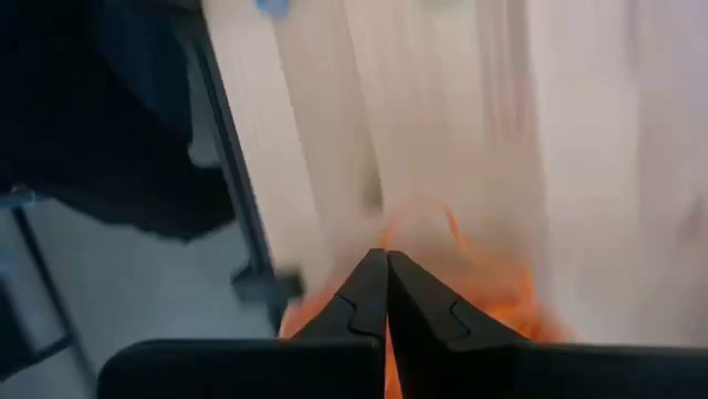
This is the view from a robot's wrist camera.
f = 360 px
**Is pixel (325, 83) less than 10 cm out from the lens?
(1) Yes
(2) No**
(2) No

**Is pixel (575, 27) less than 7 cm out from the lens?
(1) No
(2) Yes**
(1) No

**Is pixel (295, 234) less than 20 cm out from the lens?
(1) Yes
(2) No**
(2) No

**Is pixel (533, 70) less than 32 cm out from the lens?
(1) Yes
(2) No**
(1) Yes

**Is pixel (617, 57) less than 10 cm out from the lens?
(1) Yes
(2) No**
(2) No

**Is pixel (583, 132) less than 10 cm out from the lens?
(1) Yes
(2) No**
(2) No

